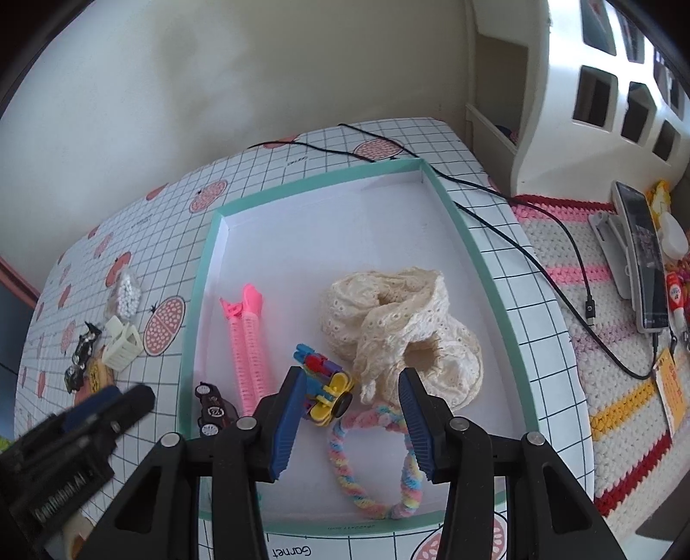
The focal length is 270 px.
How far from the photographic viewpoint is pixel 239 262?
0.237m

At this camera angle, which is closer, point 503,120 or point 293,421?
point 293,421

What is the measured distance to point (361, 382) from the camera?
0.138 metres

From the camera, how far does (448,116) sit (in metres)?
0.410

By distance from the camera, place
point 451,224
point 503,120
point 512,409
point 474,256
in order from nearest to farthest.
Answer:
1. point 512,409
2. point 474,256
3. point 451,224
4. point 503,120

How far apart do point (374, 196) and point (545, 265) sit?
7.13 inches

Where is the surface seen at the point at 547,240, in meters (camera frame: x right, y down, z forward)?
(0.197, -0.058, 0.206)

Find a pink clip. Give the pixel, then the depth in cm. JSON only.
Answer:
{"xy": [249, 344], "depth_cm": 16.8}

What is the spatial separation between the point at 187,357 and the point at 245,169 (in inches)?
12.02

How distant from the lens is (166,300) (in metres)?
0.240

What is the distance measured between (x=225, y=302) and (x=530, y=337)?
232mm

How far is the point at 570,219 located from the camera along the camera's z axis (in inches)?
8.28

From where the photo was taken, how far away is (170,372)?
0.194 m

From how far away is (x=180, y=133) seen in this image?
382 millimetres

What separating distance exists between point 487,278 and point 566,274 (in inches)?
4.48

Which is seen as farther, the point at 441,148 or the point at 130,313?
the point at 441,148

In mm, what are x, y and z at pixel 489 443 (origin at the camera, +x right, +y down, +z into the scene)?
(42, 44, 63)

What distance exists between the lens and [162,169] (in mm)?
437
